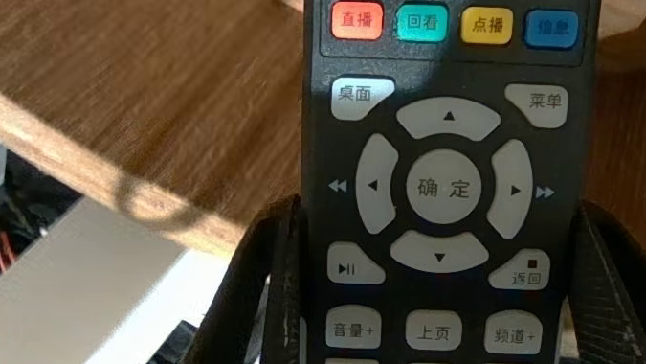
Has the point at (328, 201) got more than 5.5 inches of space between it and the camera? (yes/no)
No.
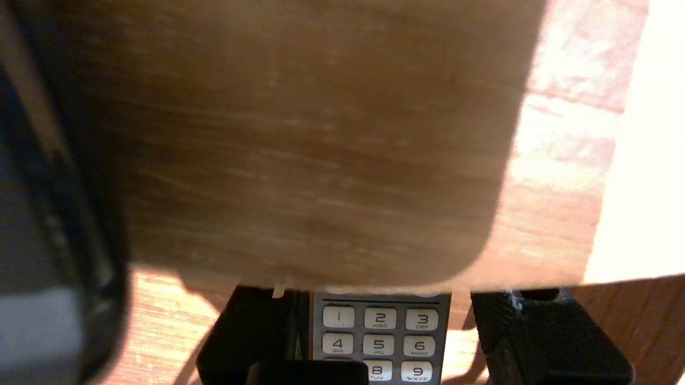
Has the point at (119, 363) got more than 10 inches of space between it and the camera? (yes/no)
No.
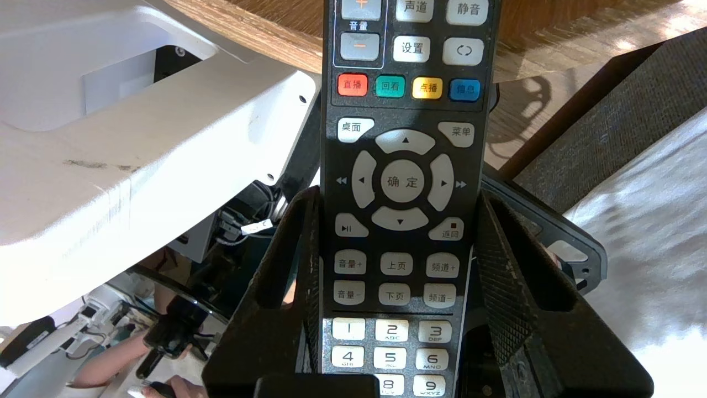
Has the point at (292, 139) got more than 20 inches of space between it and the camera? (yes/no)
No.
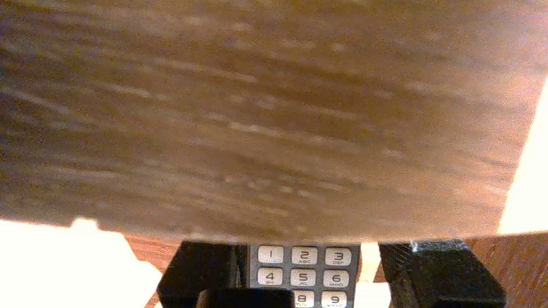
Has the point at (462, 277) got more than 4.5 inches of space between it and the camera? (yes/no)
No.
